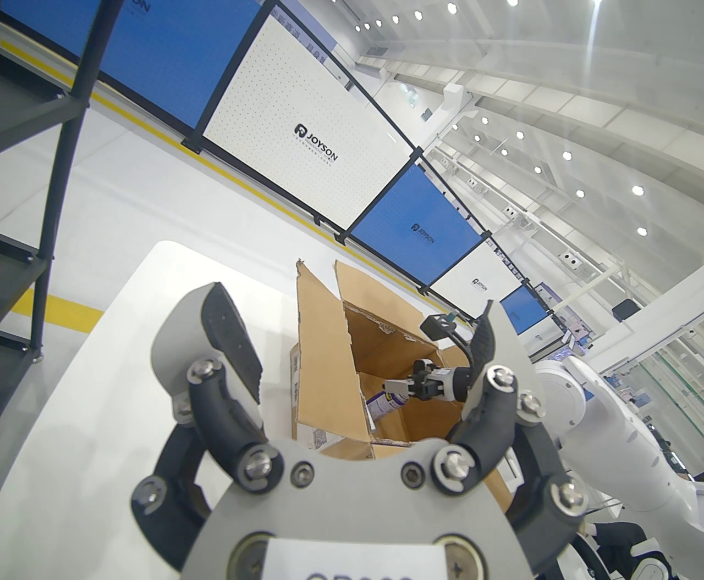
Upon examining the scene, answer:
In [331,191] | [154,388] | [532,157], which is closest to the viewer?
[154,388]

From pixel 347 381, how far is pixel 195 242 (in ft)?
4.598

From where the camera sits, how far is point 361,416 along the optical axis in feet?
1.019

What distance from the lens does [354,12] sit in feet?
24.103

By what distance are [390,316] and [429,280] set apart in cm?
300.7

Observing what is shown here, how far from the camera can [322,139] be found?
2.134 metres

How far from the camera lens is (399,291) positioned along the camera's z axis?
300.7 centimetres

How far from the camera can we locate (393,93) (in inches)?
293.88

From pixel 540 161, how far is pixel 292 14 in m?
7.115

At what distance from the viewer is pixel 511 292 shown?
3805 millimetres

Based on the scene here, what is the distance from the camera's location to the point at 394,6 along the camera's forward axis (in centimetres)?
682.7

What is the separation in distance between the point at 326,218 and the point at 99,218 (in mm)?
1798

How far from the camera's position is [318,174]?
2316mm

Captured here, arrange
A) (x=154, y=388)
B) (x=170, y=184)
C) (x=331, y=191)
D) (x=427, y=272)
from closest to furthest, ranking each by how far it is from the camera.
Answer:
(x=154, y=388) → (x=170, y=184) → (x=331, y=191) → (x=427, y=272)

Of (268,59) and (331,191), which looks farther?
(331,191)

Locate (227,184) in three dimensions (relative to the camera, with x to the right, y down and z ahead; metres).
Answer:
(-0.985, -0.807, 1.954)

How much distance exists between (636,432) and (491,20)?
7.998 meters

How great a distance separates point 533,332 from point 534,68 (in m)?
5.549

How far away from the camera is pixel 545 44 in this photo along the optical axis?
473.7cm

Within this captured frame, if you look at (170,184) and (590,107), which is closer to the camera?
(170,184)

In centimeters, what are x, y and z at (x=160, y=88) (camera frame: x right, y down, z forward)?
(-136.6, -140.0, 169.6)

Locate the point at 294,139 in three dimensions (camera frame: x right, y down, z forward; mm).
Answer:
(-509, -1229, 2096)

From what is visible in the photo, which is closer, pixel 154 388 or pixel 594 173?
pixel 154 388
